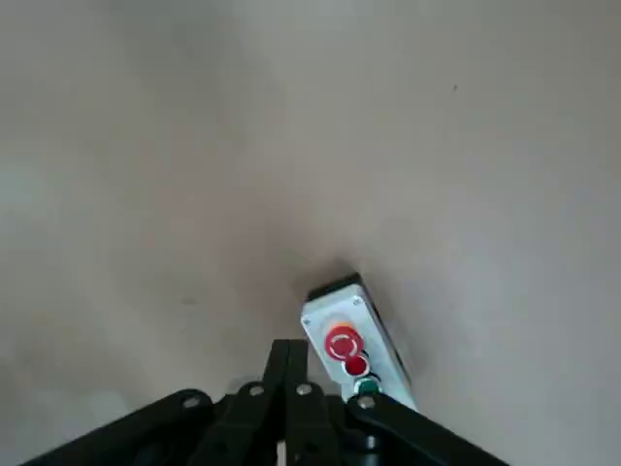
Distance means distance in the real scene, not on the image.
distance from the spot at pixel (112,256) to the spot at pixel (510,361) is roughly 515 millimeters
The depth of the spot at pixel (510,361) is 463 millimeters.
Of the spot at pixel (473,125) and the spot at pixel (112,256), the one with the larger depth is the spot at pixel (112,256).
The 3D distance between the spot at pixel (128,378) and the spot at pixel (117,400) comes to 45 millimeters.
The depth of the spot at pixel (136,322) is 496 millimeters.
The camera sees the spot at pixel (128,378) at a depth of 523 millimeters.
